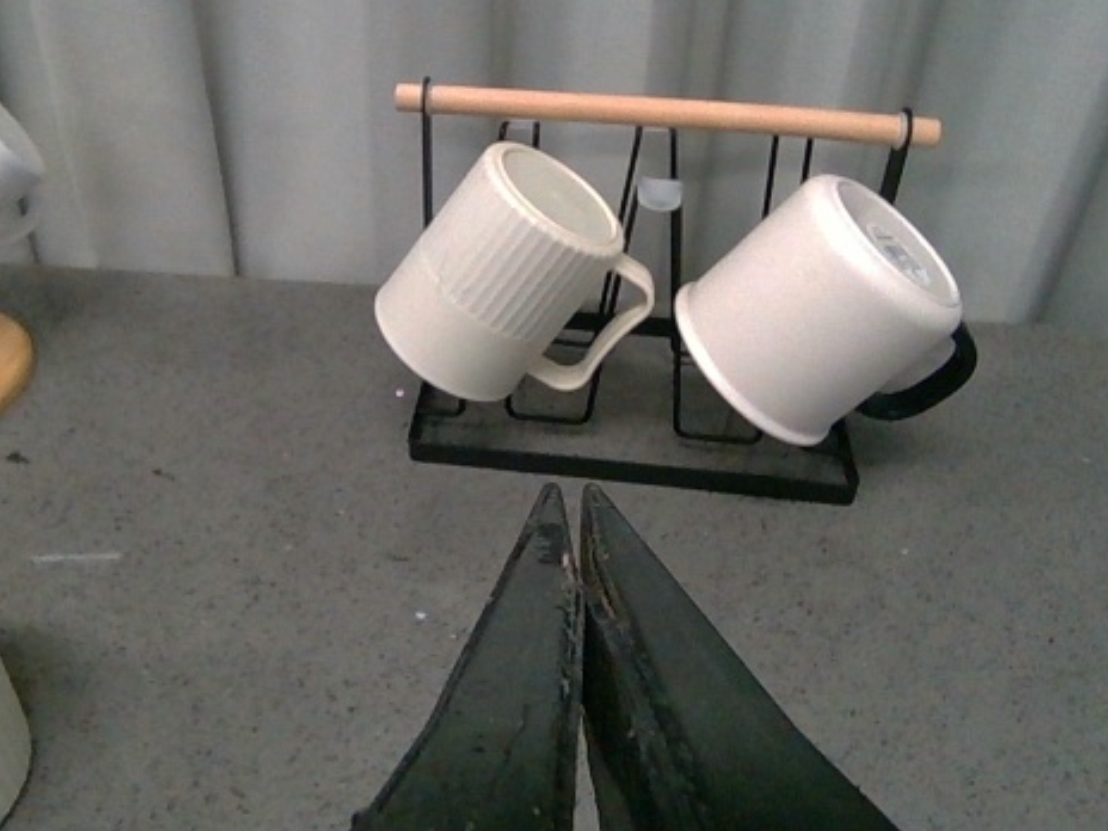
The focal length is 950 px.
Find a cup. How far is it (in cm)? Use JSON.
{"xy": [524, 237], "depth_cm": 39.7}
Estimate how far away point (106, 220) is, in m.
0.623
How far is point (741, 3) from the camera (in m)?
0.556
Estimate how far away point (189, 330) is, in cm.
59.0
